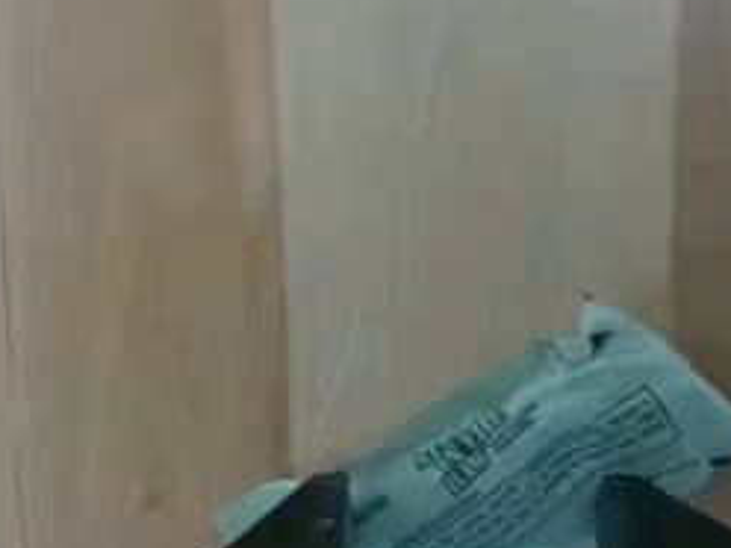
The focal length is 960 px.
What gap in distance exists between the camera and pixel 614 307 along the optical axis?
0.11m

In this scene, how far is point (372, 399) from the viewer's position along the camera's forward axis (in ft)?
0.36

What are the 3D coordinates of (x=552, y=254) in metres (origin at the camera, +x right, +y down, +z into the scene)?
(0.021, -0.002, 0.107)

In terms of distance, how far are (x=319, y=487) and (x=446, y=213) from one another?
0.109 feet

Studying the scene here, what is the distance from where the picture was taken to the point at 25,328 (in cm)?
11.4

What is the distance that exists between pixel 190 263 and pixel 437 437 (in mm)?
35

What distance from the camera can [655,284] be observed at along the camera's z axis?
10.7cm

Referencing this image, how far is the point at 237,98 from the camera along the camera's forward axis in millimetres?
109

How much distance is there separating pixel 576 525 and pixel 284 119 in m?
0.06

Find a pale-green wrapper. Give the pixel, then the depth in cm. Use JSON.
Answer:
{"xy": [508, 505], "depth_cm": 10.5}

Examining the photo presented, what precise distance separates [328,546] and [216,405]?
0.106 ft

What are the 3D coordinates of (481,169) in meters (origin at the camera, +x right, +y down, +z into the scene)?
(0.013, -0.011, 0.107)

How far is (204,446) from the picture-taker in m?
0.11

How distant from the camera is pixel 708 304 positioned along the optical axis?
0.349 ft

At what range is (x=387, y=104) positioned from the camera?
10.7cm
